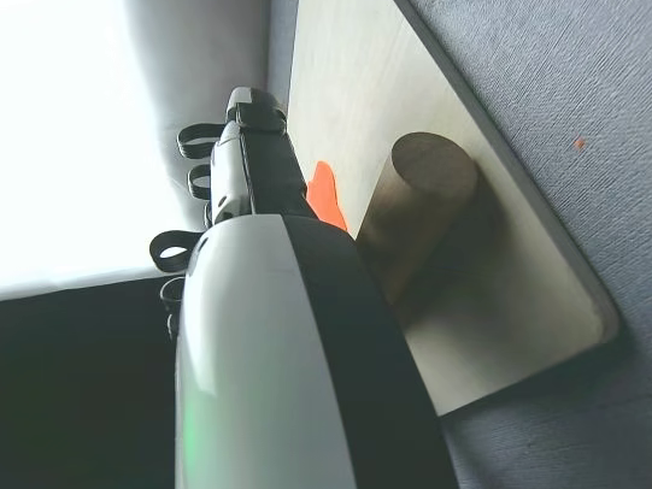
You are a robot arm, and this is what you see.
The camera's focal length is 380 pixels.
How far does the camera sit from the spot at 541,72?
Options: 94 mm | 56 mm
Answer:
94 mm
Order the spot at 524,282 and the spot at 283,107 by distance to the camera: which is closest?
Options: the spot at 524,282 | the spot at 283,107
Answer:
the spot at 524,282
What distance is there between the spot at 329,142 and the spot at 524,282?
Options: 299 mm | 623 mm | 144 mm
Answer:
144 mm
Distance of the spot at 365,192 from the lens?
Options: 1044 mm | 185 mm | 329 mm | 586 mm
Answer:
185 mm
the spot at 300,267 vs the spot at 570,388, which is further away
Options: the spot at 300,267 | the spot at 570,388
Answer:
the spot at 570,388
